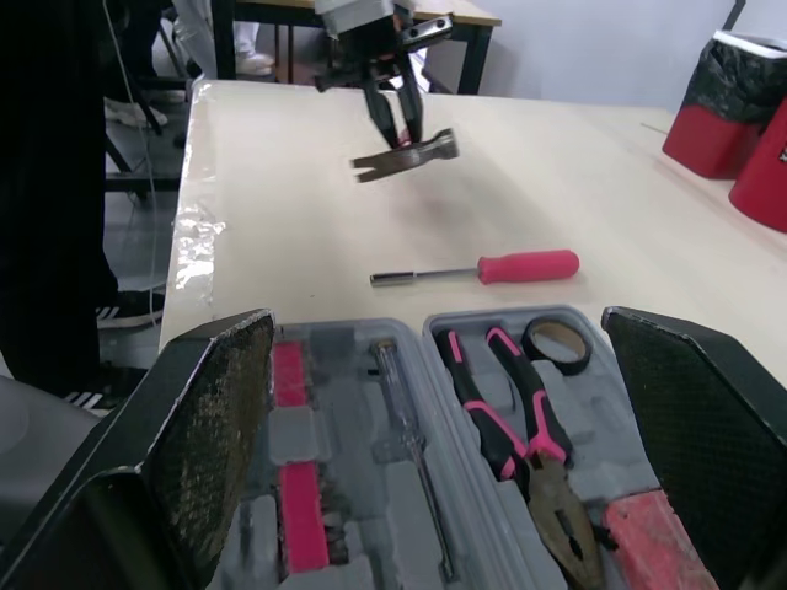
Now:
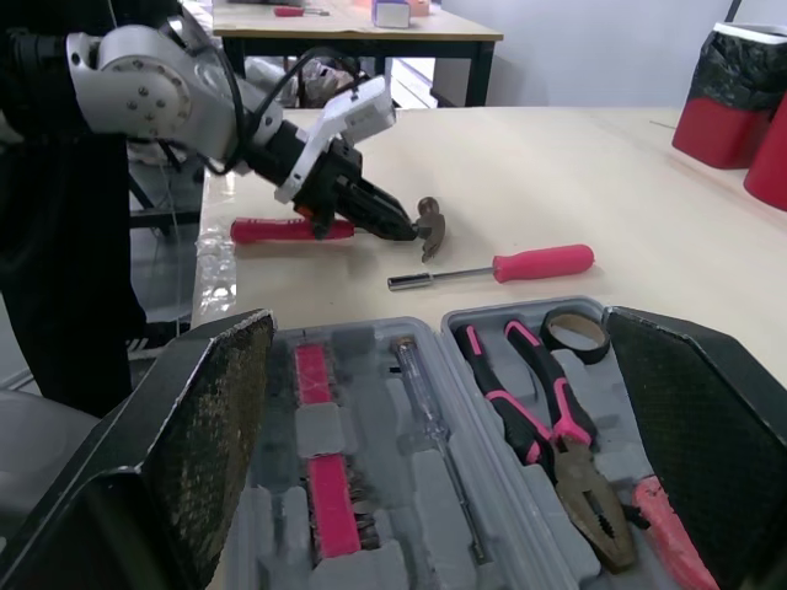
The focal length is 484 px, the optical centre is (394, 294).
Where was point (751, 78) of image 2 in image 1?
[746, 90]
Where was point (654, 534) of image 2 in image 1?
[622, 556]
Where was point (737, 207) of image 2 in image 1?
[721, 218]
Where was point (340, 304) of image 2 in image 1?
[320, 298]
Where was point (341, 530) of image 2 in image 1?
[310, 543]
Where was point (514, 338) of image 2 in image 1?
[495, 346]
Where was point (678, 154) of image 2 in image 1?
[667, 160]
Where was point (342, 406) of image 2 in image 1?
[317, 409]
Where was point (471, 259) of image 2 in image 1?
[456, 258]
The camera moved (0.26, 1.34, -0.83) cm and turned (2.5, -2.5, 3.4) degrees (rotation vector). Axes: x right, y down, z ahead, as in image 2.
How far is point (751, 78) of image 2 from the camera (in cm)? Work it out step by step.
Same point in image 1: (746, 90)
Lens distortion: small
Corrected for the turn = (746, 90) rotated by (-2.5, 2.5, -3.4) degrees = (760, 87)
Disparity in x = 760 − 751 = 9 px, too small to triangulate
Depth by eye ≈ 52.4 cm
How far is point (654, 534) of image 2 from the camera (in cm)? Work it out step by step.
Same point in image 1: (622, 556)
Lens distortion: small
Corrected for the turn = (622, 556) rotated by (-2.5, 2.5, -3.4) degrees = (671, 575)
Disparity in y = 575 − 534 = 41 px
Pixels from centre = 575 − 294 = 281 px
Depth = (focal length × move down − pixels from centre × move ahead) / disparity = (484 × 1.34 − 281 × (-0.83)) / 41 = (648.56 − (-233.23)) / 41 = 881.79 / 41 = 21.5 cm
